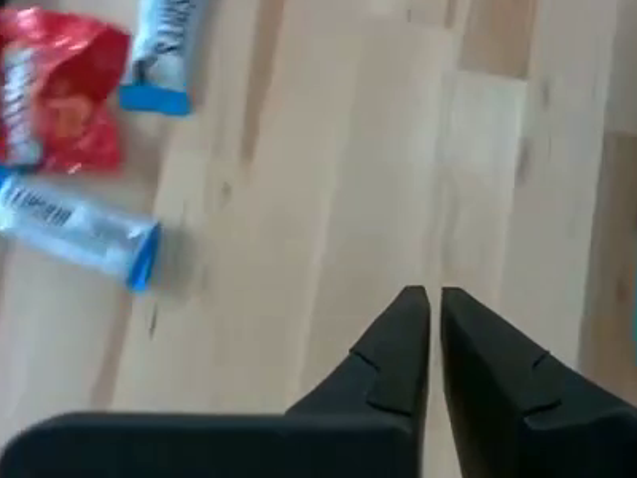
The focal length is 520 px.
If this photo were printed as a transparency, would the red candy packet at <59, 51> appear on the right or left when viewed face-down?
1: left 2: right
2
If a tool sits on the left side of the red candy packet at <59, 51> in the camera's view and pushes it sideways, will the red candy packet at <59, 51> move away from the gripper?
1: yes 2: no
2
